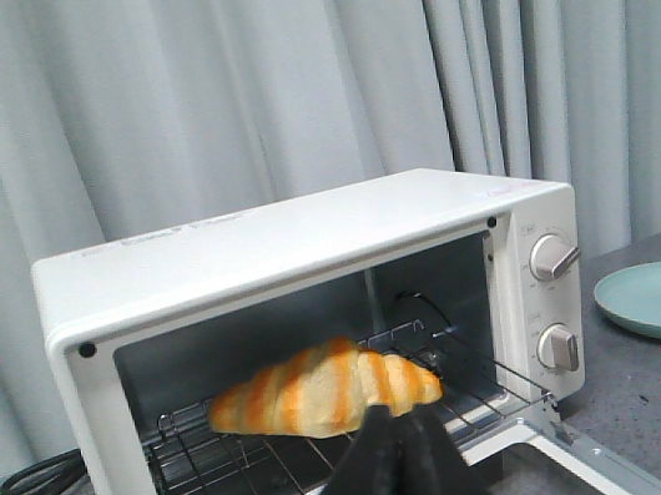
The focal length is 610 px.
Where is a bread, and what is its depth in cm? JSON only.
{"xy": [317, 393], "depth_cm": 39.0}
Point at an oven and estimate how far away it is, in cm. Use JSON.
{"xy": [447, 271], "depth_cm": 51.8}
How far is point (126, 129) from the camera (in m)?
0.595
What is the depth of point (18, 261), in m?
0.550
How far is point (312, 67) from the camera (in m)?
0.633
